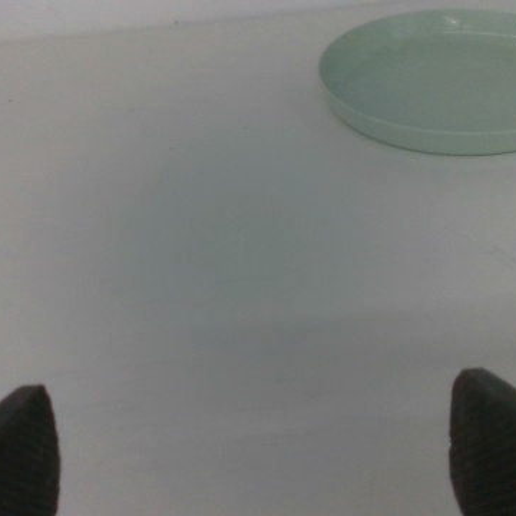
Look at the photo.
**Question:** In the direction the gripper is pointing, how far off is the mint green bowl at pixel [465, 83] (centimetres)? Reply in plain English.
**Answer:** The forward offset of the mint green bowl at pixel [465, 83] from the gripper's fingertips along the approach axis is 35.8 centimetres.

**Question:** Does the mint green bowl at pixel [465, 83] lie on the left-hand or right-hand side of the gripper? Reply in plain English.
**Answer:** In this image, the mint green bowl at pixel [465, 83] sits on the gripper's right.

